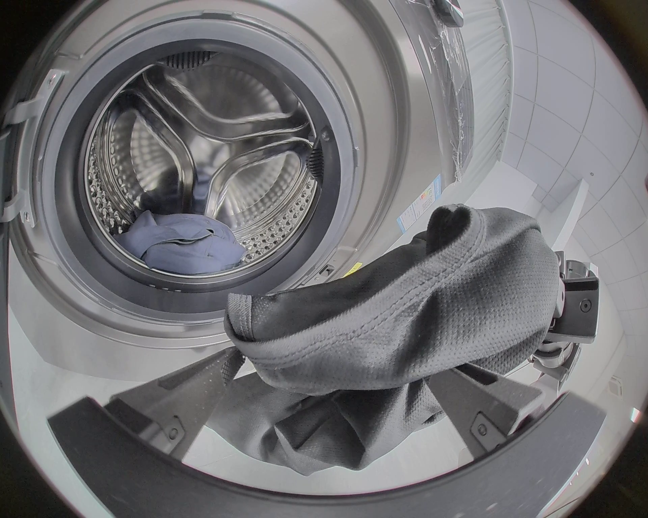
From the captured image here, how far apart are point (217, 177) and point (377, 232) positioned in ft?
1.194

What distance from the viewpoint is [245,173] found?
0.380 meters

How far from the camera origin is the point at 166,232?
0.241 m

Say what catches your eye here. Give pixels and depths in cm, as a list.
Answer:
- drum (203,163): 30.4 cm

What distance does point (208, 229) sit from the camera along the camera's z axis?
1.057 feet

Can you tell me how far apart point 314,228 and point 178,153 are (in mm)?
339

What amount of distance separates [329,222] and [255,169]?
11.86 inches

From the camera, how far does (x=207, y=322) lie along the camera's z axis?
22.1 cm

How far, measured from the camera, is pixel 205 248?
1.011ft

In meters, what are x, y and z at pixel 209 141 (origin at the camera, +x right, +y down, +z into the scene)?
(-0.237, -0.246, 0.283)

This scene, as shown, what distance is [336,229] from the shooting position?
0.741 feet

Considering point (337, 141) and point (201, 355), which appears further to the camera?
point (201, 355)

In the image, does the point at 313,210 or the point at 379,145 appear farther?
the point at 313,210

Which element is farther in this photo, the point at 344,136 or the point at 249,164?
the point at 249,164

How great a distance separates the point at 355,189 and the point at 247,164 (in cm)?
30.5

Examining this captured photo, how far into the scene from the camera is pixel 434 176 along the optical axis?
0.240 m

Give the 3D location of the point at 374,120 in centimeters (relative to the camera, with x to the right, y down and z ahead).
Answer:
(5.2, -14.0, 14.5)

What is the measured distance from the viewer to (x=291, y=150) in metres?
0.398
